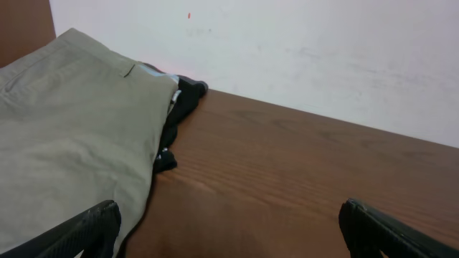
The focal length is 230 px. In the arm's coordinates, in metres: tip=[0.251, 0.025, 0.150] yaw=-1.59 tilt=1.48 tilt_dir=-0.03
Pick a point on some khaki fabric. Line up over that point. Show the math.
Khaki fabric: pixel (84, 102)
Going straight down, the gripper lands: below the picture
Gap right in the picture ≈ -0.204 m
Gap up in the picture ≈ 0.257 m
Picture right, in the arm's axes = (cos(yaw), sin(yaw)) = (cos(-1.59), sin(-1.59)) = (-0.019, -1.000)
Picture up, in the arm's axes = (-sin(yaw), cos(yaw)) = (1.000, -0.019)
Move = gap right * picture right + gap up * picture up = -0.204 * (-0.019, -1.000) + 0.257 * (1.000, -0.019) = (0.261, 0.199) m
Target = tip + move = (0.251, 0.025) + (0.261, 0.199) = (0.512, 0.224) m
Length of the move = sqrt(0.261^2 + 0.199^2) = 0.328 m
Lined up to begin with (within 0.02 m)? 0.328 >= 0.02, so no
